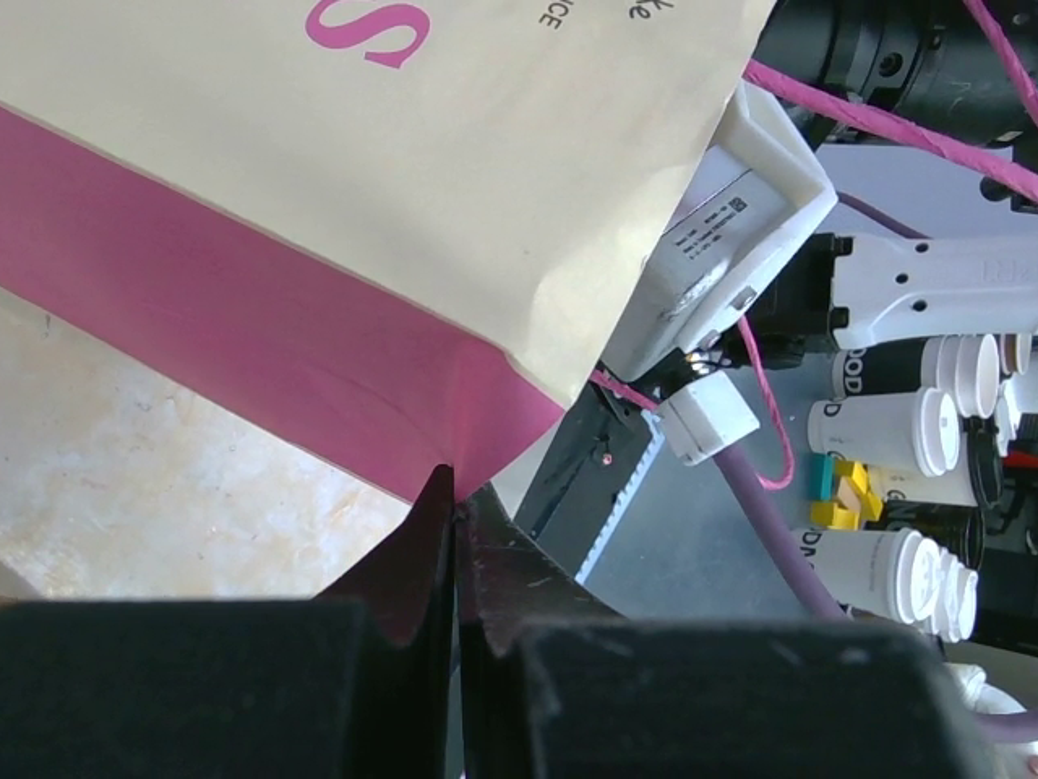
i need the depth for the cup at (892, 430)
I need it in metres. Approximately 0.700 m.
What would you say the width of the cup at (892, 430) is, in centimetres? Roughly 7.4 cm.
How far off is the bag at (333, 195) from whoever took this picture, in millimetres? Somewhere near 102 mm.
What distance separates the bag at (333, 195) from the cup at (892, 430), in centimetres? roughly 75.6 cm
